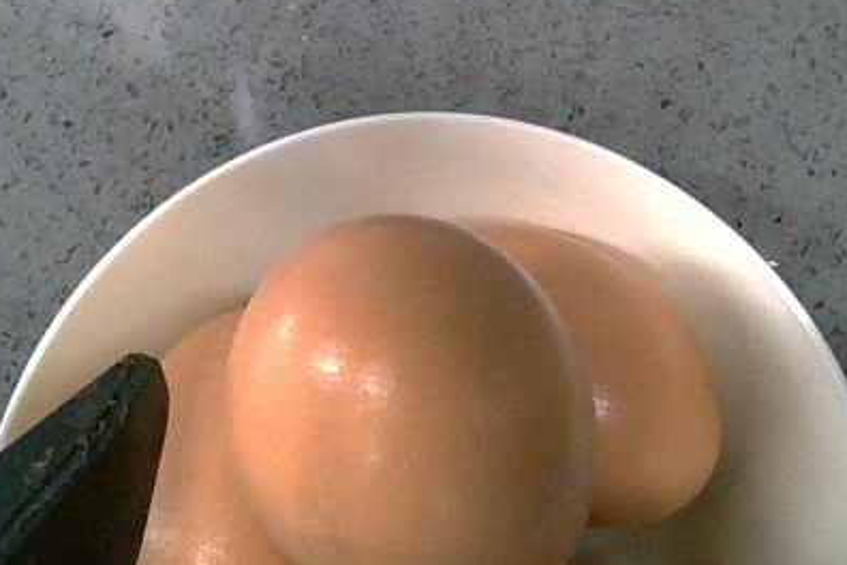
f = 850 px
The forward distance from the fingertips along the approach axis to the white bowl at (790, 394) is 0.5 in.
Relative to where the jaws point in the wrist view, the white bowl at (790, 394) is 0.6 in down.
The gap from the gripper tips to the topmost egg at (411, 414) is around 0.7 in.
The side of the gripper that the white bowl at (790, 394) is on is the right.
